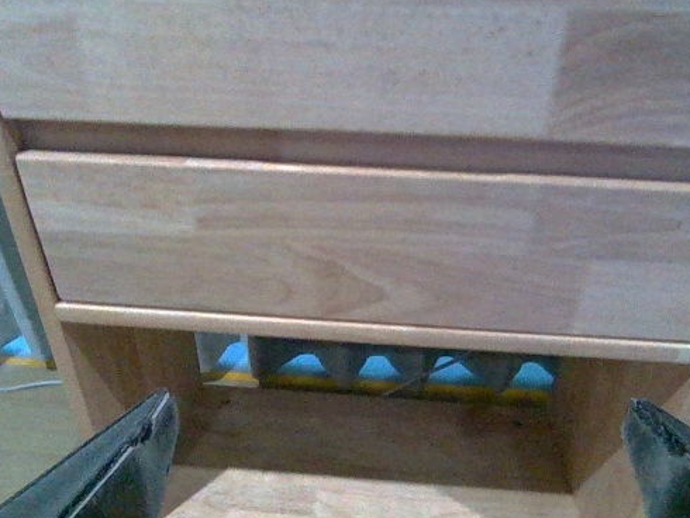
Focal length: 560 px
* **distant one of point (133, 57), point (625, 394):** point (625, 394)
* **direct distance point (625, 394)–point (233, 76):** 477 millimeters
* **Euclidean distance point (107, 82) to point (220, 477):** 552 millimeters
